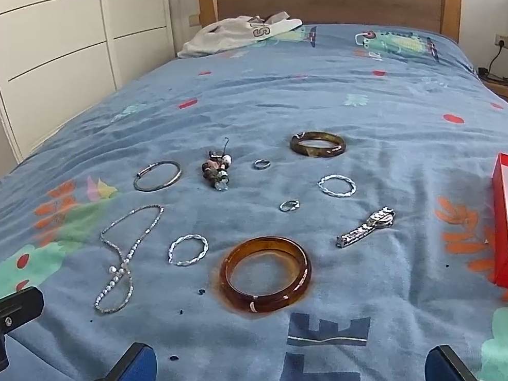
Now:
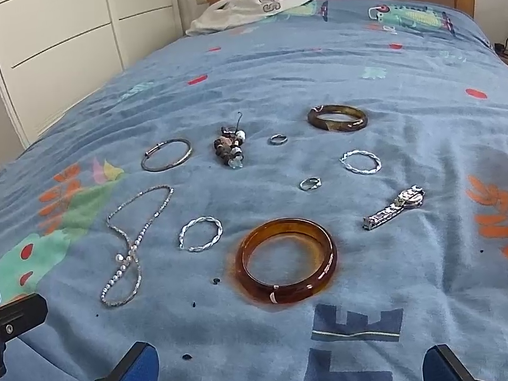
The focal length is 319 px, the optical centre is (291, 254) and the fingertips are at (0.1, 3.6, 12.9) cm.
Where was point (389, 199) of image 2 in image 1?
[361, 219]
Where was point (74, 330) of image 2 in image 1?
[70, 333]
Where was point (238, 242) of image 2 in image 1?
[222, 257]
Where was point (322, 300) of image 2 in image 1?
[296, 310]
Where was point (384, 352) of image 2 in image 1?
[353, 356]
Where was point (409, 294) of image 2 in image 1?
[376, 305]
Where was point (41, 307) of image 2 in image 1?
[38, 301]
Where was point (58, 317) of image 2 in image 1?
[53, 321]
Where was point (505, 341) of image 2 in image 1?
[467, 345]
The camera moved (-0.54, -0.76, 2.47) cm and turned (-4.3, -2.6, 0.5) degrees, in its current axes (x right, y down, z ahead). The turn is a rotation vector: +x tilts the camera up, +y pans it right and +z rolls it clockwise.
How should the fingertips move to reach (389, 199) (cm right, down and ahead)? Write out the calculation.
Same point in image 1: (361, 219)
Lens distortion: too large to triangulate
Estimated depth ≈ 27.2 cm
Right of the camera ≈ 8.8 cm
Down from the camera ≈ -4.9 cm
Offset = (right, down, depth) - fingertips = (8.8, -4.9, 27.2) - (0.1, 3.6, 12.9) = (8.7, -8.5, 14.3) cm
Between the fingers? no
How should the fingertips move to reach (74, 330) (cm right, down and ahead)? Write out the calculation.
Same point in image 1: (70, 333)
Lens distortion: too large to triangulate
Estimated depth ≈ 20.7 cm
Right of the camera ≈ -17.4 cm
Down from the camera ≈ 6.1 cm
Offset = (right, down, depth) - fingertips = (-17.4, 6.1, 20.7) - (0.1, 3.6, 12.9) = (-17.5, 2.5, 7.8) cm
Between the fingers? no
